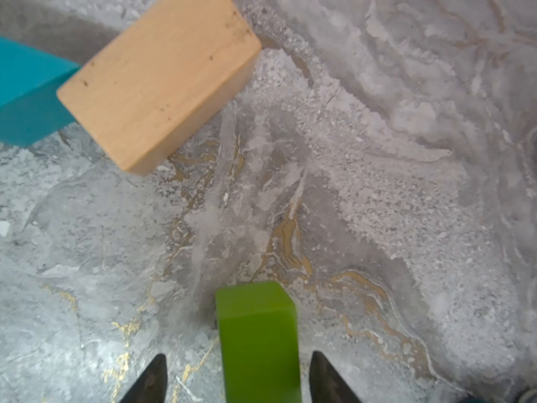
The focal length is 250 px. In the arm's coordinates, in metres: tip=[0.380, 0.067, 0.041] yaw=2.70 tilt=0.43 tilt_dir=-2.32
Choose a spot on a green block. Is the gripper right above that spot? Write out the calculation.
Green block: at (256, 309)
Where the gripper would land: (242, 368)
Offset right in the image ≈ 0.005 m
Offset up in the image ≈ 0.022 m
Image right, in the arm's axes = (cos(yaw), sin(yaw)) = (cos(2.70), sin(2.70)) = (-0.904, 0.427)
Image up, in the arm's axes = (-sin(yaw), cos(yaw)) = (-0.427, -0.904)
Move = offset right × image right + offset up × image up = 0.005 × (-0.904, 0.427) + 0.022 × (-0.427, -0.904) = (-0.014, -0.018) m
Target = tip + move = (0.380, 0.067) + (-0.014, -0.018) = (0.366, 0.049) m
Length of the move = √((-0.014)² + (-0.018)²) = 0.023 m
Lined up (within 0.02 m)? 0.023 ≥ 0.02, so no
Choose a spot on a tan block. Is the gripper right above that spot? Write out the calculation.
Tan block: at (173, 68)
Where the gripper would land: (242, 368)
Offset right in the image ≈ -0.023 m
Offset up in the image ≈ 0.096 m
Image right, in the arm's axes = (cos(yaw), sin(yaw)) = (cos(2.70), sin(2.70)) = (-0.904, 0.427)
Image up, in the arm's axes = (-sin(yaw), cos(yaw)) = (-0.427, -0.904)
Move = offset right × image right + offset up × image up = -0.023 × (-0.904, 0.427) + 0.096 × (-0.427, -0.904) = (-0.020, -0.097) m
Target = tip + move = (0.380, 0.067) + (-0.020, -0.097) = (0.360, -0.030) m
Length of the move = √((-0.020)² + (-0.097)²) = 0.099 m
Lined up (within 0.02 m)? 0.099 ≥ 0.02, so no
